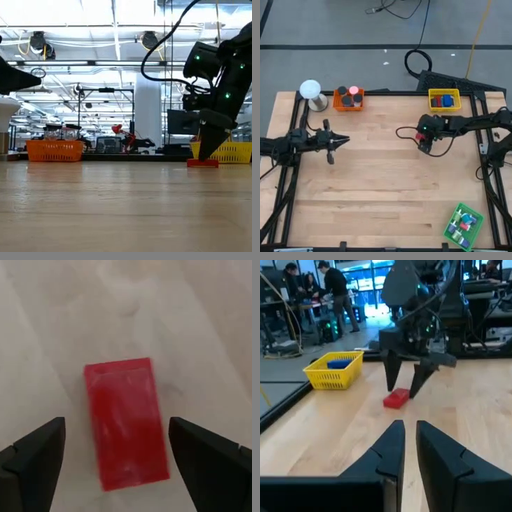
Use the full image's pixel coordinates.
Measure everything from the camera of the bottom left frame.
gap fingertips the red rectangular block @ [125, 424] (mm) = 4
